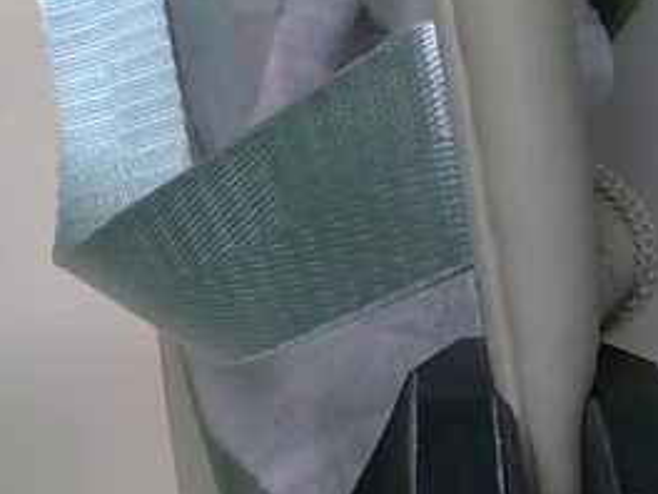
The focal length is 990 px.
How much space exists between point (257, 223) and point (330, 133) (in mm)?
21

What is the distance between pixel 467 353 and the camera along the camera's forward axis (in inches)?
3.22

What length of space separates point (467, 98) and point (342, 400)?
0.225 ft

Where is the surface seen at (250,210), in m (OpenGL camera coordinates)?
(-0.009, 0.004, -0.120)

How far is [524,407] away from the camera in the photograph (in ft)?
0.24

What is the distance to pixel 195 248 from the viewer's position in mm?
127

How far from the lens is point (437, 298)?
11.9cm

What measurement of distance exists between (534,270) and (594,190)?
1.0cm

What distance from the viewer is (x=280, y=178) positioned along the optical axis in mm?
114

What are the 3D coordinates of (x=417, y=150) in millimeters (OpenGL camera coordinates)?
(9, 9, -95)

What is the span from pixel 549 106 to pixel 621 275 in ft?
0.09

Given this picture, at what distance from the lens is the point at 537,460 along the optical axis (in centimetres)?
7.3

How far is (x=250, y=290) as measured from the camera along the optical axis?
5.06 inches

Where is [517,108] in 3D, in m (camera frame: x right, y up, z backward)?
(0.015, 0.011, -0.078)

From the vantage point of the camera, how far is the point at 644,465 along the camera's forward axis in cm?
6.6

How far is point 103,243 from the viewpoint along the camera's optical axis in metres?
0.13
